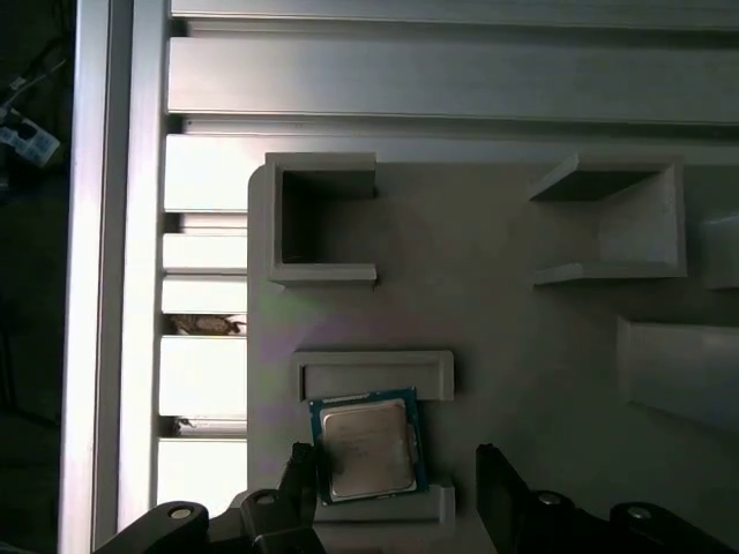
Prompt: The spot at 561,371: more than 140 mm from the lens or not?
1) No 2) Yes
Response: 2

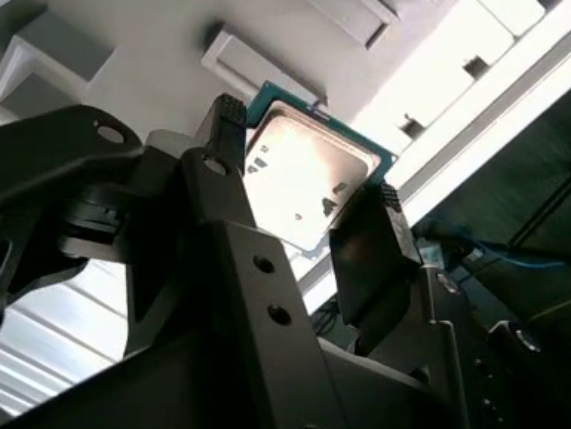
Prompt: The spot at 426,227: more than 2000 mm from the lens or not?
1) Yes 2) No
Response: 2

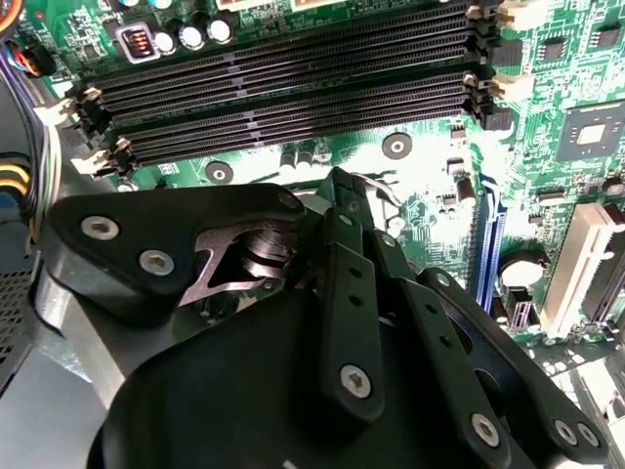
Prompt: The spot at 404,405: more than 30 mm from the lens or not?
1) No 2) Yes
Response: 2

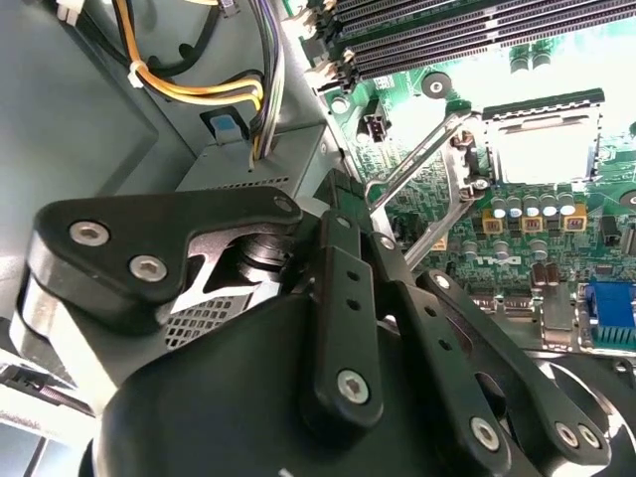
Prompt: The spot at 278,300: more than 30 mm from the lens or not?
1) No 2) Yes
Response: 2

